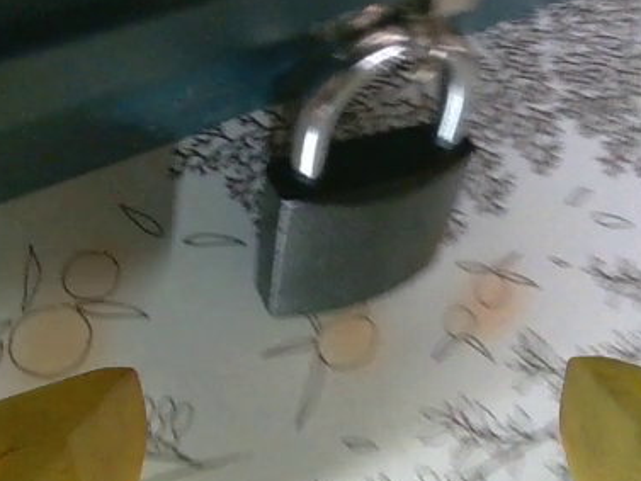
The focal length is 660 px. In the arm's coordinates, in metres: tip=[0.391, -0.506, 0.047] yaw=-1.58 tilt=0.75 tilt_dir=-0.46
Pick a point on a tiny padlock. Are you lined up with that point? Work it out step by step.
Tiny padlock: pixel (356, 211)
Spot straight below the gripper: (307, 379)
Error right in the image ≈ -0.003 m
Error up in the image ≈ 0.026 m
Image right, in the arm's axes = (cos(yaw), sin(yaw)) = (cos(-1.58), sin(-1.58)) = (-0.009, -1.000)
Image up, in the arm's axes = (-sin(yaw), cos(yaw)) = (1.000, -0.009)
Move = error right * image right + error up * image up = -0.003 * (-0.009, -1.000) + 0.026 * (1.000, -0.009) = (0.026, 0.003) m
Goal = tip + move = (0.391, -0.506) + (0.026, 0.003) = (0.417, -0.503) m
Distance to move = sqrt(0.026^2 + 0.003^2) = 0.026 m
Lined up (within 0.02 m)? 0.026 >= 0.02, so no
